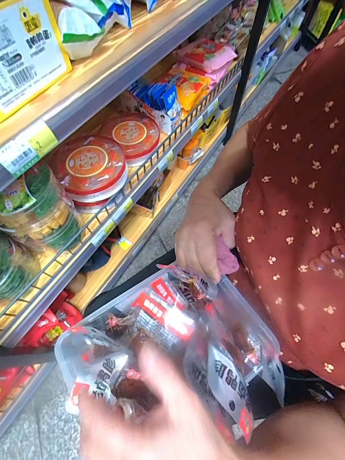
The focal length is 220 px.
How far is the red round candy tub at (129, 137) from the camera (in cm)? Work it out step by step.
Endpoints: (114, 115), (149, 157)
Physical size: about 16.7 cm
Size in pixels = sqrt((149 - 114)^2 + (157 - 115)^2) = 55 px
Distance from the camera = focal length * physical size / size in pixels = 220 * 16.7 / 55 = 66.8 cm
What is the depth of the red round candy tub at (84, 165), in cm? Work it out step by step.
Endpoints: (50, 165), (127, 165)
Physical size: about 19.6 cm
Size in pixels = 127 - 50 = 77 px
Distance from the camera = focal length * physical size / size in pixels = 220 * 19.6 / 77 = 56.0 cm
